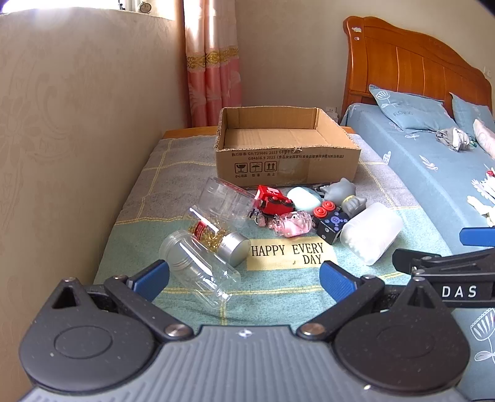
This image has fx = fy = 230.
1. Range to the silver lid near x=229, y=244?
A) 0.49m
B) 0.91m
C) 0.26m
C) 0.26m
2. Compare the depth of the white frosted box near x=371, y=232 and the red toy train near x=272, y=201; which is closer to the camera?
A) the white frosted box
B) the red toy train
A) the white frosted box
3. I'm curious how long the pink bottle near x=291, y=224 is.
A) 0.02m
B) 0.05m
B) 0.05m
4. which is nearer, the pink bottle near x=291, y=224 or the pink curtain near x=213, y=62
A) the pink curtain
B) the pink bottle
B) the pink bottle
